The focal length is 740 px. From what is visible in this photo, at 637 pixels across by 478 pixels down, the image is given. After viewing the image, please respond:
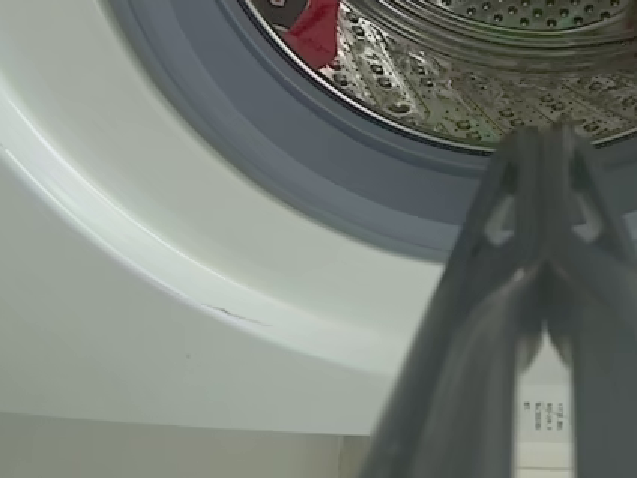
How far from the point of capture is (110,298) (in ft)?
1.53

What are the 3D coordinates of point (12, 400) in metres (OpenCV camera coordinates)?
(-0.183, 0.096, 0.566)

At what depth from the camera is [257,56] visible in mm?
420

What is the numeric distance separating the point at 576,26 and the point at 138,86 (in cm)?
46.4

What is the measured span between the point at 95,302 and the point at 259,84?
0.508ft

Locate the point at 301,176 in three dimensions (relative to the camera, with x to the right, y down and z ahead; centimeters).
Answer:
(-0.9, -3.1, 39.5)

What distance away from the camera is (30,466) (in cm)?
84.5

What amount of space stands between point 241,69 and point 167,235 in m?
0.10

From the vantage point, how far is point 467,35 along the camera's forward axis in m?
0.73

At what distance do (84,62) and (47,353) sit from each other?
0.20m

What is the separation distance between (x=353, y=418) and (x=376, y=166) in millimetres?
162

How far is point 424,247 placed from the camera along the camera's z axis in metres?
0.40

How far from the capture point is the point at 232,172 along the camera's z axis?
410mm

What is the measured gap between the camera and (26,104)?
409 mm

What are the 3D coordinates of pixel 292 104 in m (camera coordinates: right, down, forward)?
(-0.015, -0.072, 0.417)

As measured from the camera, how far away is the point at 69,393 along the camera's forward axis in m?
0.54

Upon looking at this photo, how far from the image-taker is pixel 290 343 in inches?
17.88
